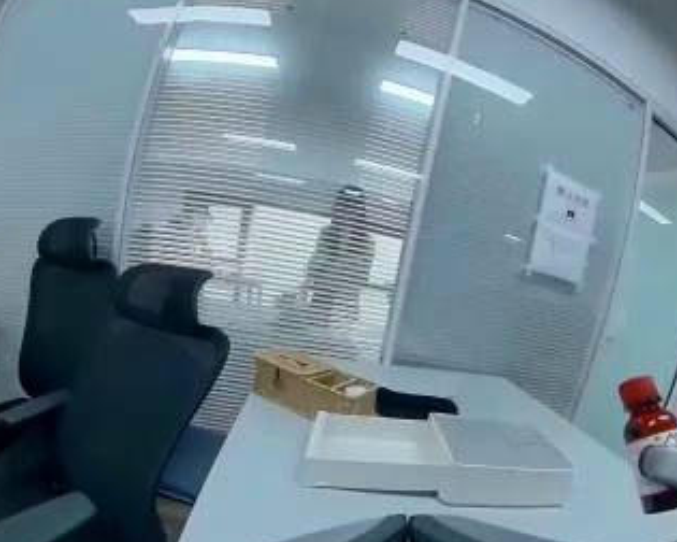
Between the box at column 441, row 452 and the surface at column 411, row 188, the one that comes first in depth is the box at column 441, row 452.
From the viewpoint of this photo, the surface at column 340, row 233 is 121 centimeters away.
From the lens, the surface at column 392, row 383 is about 98 centimeters away.
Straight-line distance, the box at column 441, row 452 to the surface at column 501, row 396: 66 centimeters.
